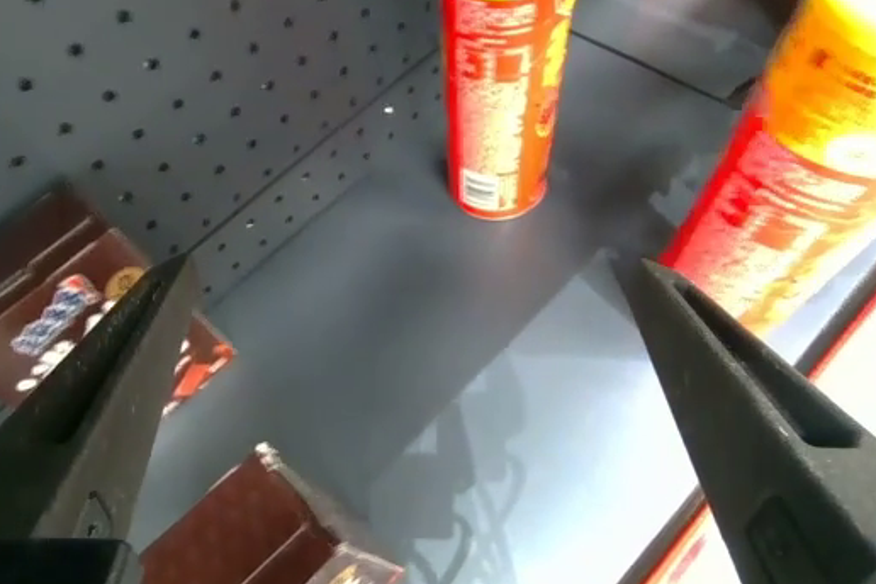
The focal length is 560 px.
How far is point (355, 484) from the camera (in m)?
0.310
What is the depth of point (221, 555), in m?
0.162
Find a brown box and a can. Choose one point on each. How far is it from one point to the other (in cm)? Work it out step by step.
Brown box: at (263, 539), depth ~ 16.2 cm
Can: at (506, 29), depth ~ 24.5 cm
Difference in the image plane ~ 21.2 cm
Depth difference = 24.5 - 16.2 = 8.3 cm
Distance = sqrt(difference in the image plane**2 + depth difference**2) = sqrt(21.2**2 + 8.3**2) = 22.8 cm
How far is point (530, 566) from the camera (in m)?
0.273
